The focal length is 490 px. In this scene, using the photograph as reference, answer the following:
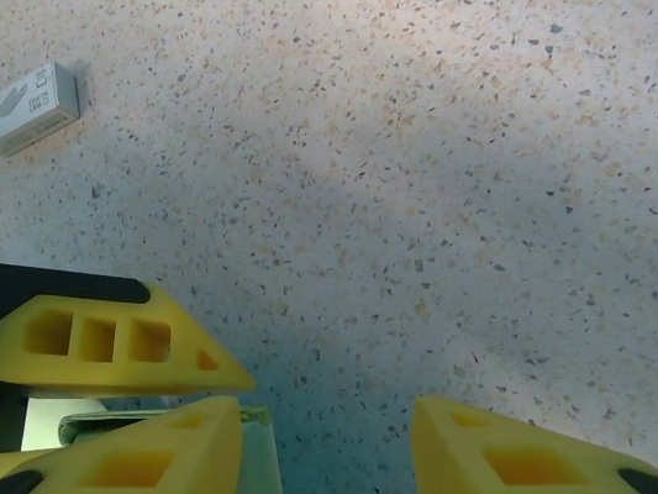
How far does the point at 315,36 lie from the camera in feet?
0.724

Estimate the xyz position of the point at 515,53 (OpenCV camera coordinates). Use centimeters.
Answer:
(7.3, -7.6, 18.9)

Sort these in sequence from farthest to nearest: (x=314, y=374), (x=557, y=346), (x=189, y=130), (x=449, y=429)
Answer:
1. (x=189, y=130)
2. (x=314, y=374)
3. (x=557, y=346)
4. (x=449, y=429)

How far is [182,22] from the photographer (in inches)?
9.84

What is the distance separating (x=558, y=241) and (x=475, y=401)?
63 mm

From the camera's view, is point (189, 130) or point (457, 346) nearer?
point (457, 346)

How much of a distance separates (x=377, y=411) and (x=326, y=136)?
113 mm

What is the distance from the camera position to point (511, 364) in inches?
6.51

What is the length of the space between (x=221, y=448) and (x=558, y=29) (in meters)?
0.191

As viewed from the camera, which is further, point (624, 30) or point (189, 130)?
point (189, 130)

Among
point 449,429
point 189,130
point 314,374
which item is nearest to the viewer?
point 449,429

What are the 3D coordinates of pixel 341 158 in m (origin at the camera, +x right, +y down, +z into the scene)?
(0.005, -0.037, 0.203)

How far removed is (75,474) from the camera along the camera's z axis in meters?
0.064

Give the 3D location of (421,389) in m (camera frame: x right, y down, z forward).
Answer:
(0.033, 0.051, 0.173)

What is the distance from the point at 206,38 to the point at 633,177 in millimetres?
200

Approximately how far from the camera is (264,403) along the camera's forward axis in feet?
0.624

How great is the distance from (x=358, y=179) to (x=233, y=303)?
0.241 feet

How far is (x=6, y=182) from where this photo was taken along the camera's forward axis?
0.266 m

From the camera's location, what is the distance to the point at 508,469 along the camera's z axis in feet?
0.238

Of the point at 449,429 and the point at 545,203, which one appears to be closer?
the point at 449,429

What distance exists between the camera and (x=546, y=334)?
164 millimetres

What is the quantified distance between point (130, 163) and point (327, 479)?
17.3cm

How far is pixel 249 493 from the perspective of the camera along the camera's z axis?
9.5 centimetres
